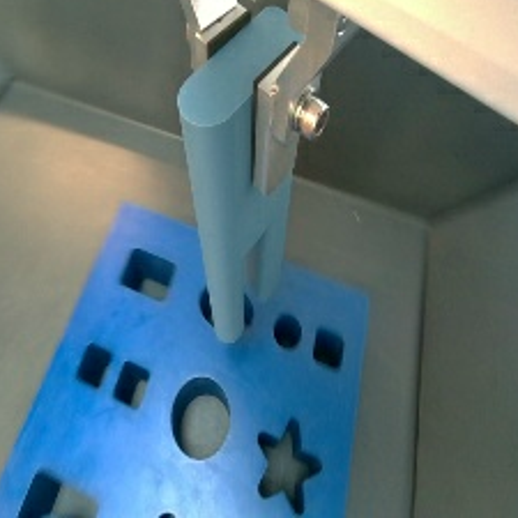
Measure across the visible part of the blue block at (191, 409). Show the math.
Real span ~ 23.0 cm
Opposite edges: (54, 358), (349, 469)
Apparent span = sqrt((349 - 54)**2 + (469 - 358)**2) = 315 px
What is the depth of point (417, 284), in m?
0.35
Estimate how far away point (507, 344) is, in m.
0.27
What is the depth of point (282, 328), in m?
0.30
